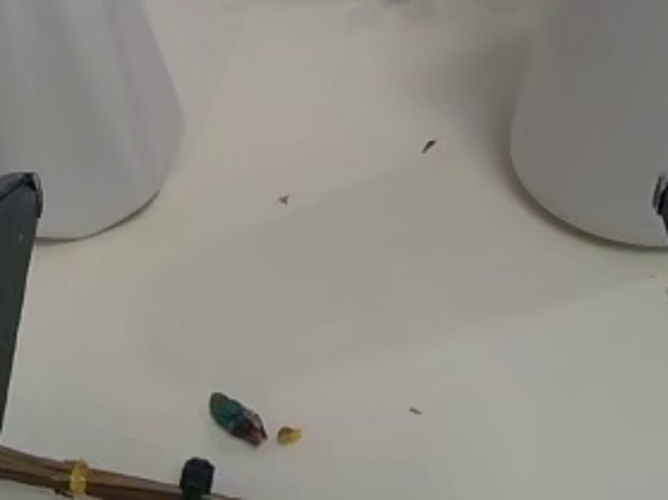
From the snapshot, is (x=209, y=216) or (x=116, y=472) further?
(x=209, y=216)

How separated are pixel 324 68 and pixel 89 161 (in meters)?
0.12

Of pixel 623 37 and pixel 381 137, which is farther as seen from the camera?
pixel 381 137

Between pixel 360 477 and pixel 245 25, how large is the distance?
0.22 meters

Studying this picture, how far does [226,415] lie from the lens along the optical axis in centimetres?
26.3

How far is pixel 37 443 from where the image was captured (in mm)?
261

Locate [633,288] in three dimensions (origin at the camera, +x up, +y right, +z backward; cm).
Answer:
(-1.1, 8.8, -29.2)

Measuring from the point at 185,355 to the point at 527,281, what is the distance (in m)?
0.10

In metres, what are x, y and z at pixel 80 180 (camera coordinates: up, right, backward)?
(0.022, -0.080, -0.293)

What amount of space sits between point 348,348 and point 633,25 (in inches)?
4.71

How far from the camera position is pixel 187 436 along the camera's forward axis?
26.2 centimetres

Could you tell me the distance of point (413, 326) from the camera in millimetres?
286

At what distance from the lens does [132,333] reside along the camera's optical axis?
286 millimetres

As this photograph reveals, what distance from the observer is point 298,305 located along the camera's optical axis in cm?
29.2

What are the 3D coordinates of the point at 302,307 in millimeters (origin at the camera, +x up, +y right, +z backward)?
(-17, -10, -292)

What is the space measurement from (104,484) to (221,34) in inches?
8.28

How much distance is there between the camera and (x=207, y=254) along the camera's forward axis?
12.13 inches

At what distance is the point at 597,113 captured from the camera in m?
0.27

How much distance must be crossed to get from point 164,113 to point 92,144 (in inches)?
1.48

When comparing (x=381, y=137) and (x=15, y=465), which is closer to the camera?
(x=15, y=465)

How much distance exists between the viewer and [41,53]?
0.26 meters
